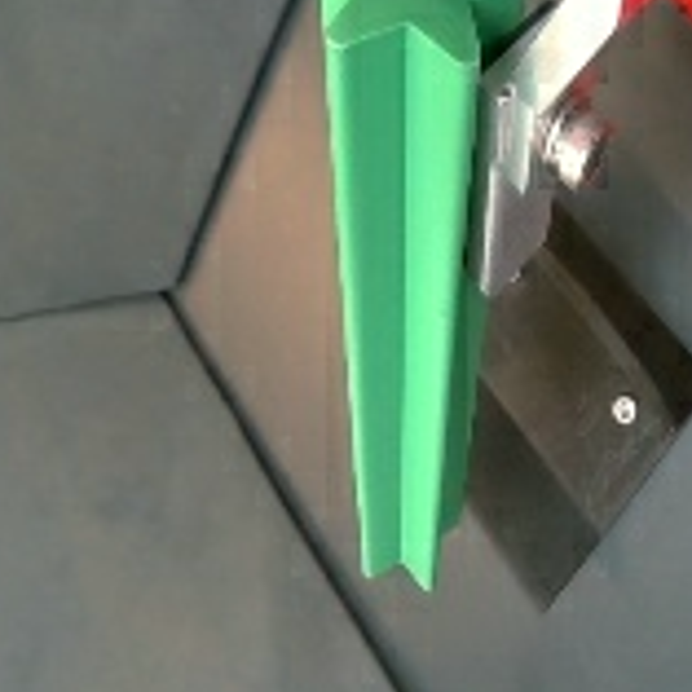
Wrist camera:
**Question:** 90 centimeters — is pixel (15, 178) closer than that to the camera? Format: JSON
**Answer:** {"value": true}

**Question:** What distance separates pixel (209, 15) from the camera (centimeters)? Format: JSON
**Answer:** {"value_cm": 42.0}

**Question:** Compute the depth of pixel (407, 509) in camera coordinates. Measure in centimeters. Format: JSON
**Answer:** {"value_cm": 19.3}

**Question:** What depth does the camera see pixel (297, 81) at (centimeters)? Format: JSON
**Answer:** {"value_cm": 42.3}

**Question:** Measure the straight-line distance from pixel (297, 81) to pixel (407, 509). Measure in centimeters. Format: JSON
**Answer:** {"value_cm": 28.1}

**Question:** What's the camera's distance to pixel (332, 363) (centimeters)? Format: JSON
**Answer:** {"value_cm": 42.6}

